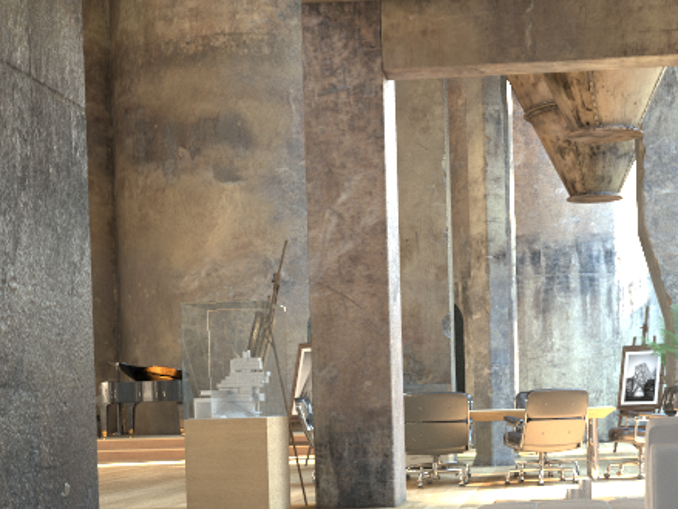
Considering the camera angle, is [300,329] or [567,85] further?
[300,329]

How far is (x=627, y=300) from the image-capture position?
77.8ft

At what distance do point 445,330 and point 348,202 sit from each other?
276 inches

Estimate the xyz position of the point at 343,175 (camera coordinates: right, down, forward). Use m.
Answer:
(0.04, -0.59, 10.52)

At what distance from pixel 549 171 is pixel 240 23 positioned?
6064 mm

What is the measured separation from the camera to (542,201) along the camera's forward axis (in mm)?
23657

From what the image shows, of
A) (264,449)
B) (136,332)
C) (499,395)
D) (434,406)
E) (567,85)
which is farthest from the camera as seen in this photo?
(136,332)

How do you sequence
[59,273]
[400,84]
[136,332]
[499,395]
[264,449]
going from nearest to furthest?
[59,273]
[264,449]
[499,395]
[400,84]
[136,332]

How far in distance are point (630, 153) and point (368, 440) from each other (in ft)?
33.5

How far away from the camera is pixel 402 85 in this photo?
17652 mm

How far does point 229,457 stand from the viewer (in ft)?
31.2

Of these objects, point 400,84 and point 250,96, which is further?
point 250,96

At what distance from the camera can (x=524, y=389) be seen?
23383 mm

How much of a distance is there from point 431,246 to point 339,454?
734 centimetres

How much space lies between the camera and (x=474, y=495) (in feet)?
36.6

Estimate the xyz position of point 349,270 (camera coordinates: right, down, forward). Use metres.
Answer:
(0.09, 0.13, 10.44)

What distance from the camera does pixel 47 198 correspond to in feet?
11.8

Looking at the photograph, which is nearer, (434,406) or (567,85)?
(434,406)

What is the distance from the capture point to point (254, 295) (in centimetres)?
2438

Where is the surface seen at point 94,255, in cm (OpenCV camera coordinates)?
(-457, 6, 2623)

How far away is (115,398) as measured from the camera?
897 inches

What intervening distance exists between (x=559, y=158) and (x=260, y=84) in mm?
7187

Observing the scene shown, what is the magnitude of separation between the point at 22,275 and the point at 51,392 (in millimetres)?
327
